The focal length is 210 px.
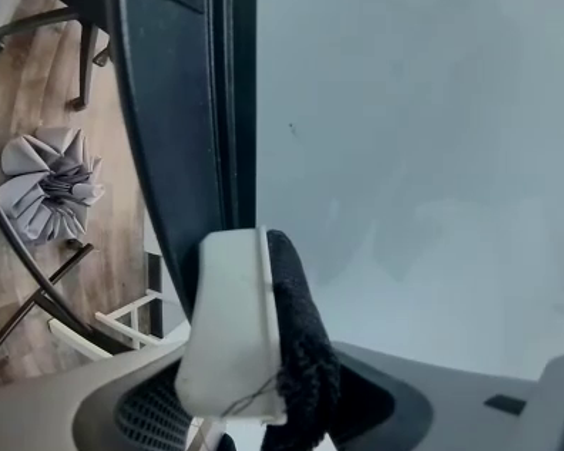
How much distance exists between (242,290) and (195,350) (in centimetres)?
2.9

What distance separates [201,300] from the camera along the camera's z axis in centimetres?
7.9

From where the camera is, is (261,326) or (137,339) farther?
(137,339)

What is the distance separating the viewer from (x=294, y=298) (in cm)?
8.0

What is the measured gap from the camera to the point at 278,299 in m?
0.080

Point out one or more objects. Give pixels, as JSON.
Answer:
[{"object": "pale glossy whiteboard", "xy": [435, 91]}]

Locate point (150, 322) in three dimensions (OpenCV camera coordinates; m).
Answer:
(-0.852, 0.635, 1.162)

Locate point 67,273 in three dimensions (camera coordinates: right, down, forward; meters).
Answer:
(-0.873, 0.189, 0.614)

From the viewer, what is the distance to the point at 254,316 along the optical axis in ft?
0.248

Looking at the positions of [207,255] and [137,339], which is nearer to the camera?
[207,255]

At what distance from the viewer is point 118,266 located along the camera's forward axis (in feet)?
2.990

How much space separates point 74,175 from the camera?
476 mm

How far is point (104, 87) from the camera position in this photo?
662 millimetres

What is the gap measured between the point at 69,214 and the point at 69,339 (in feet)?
1.544

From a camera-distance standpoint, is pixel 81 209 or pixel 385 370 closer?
pixel 385 370

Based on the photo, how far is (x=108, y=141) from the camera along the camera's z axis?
76.2 centimetres

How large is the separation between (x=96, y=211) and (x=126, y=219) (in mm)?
198
